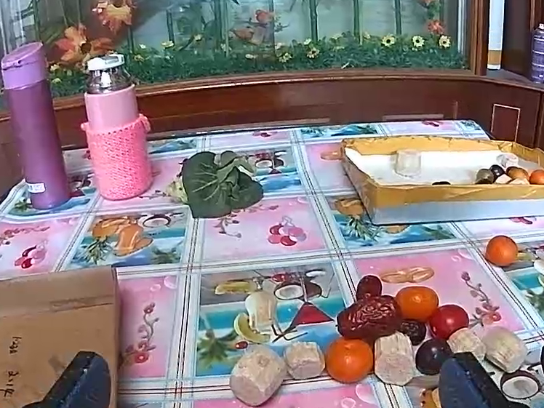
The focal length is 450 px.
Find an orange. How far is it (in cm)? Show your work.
Location: (348, 356)
Opposite edges: (325, 360), (373, 360)
Apparent size = 373 - 325 = 48 px
Physical size: about 3.3 cm
Distance from the camera = focal length * physical size / apparent size = 450 * 3.3 / 48 = 30.9 cm
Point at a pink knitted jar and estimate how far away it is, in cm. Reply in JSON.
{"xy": [118, 153], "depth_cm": 53.6}
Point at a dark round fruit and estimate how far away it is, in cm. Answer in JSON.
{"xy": [433, 353], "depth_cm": 29.2}
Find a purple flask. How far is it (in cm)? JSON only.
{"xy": [25, 68], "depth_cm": 47.2}
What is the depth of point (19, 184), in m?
0.615
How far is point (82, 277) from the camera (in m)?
0.362
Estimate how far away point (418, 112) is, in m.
1.455
